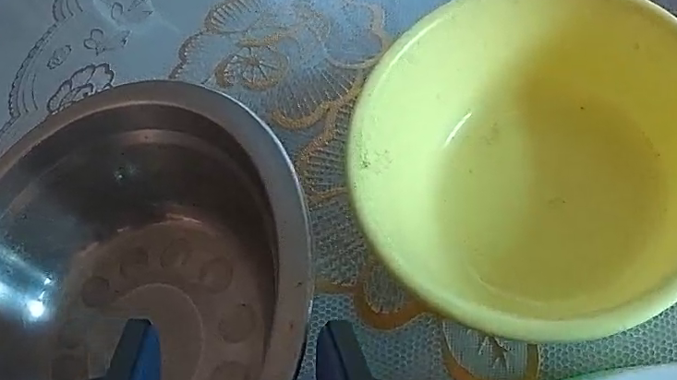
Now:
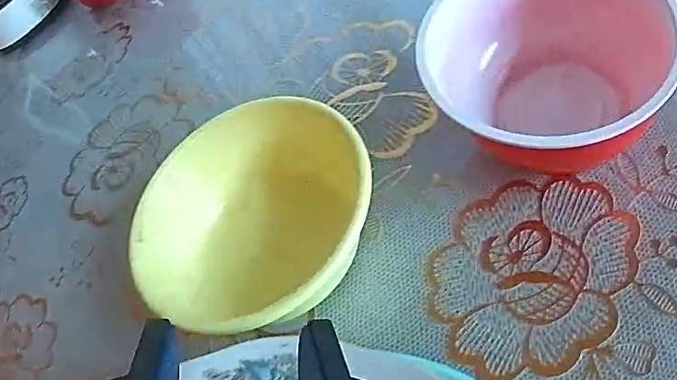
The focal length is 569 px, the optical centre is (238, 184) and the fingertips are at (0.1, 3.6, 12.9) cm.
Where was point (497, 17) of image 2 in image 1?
out of view
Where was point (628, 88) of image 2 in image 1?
out of view
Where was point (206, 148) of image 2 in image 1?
[451, 38]
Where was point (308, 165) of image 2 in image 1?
[591, 84]
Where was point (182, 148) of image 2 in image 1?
[416, 28]
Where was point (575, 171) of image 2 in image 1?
out of view
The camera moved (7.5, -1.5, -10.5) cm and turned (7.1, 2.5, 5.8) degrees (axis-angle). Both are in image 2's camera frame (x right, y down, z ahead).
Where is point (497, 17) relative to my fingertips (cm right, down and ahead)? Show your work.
In image 1: out of view, so can't triangulate
Estimated depth ~ 23.7 cm
Right of the camera ~ 12.1 cm
Down from the camera ~ -7.8 cm
From the fingertips = (right, down, depth) - fingertips = (12.1, -7.8, 23.7) - (0.1, 3.6, 12.9) = (12.0, -11.4, 10.8) cm
Would the fingertips close on that exact spot? no
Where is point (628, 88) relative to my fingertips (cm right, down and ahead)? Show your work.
In image 1: out of view, so can't triangulate
Estimated depth ~ 20.4 cm
Right of the camera ~ 17.1 cm
Down from the camera ~ -4.2 cm
From the fingertips = (right, down, depth) - fingertips = (17.1, -4.2, 20.4) - (0.1, 3.6, 12.9) = (17.0, -7.8, 7.5) cm
Would the fingertips close on that exact spot? no
